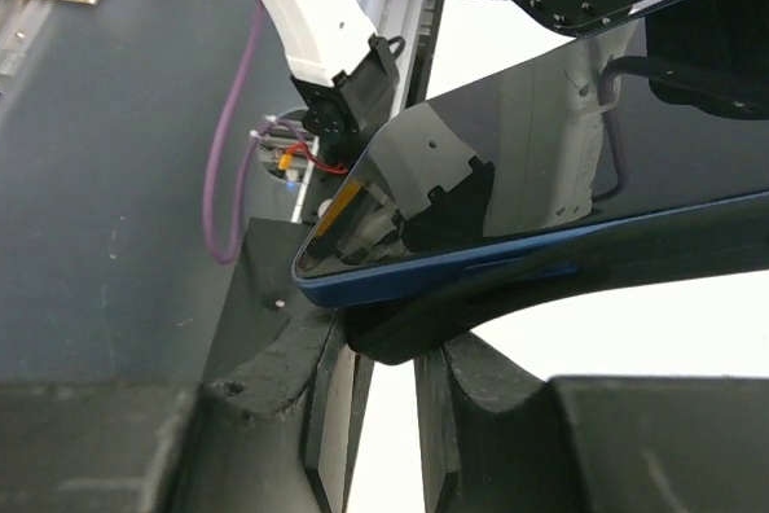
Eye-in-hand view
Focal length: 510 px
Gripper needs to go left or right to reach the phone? right
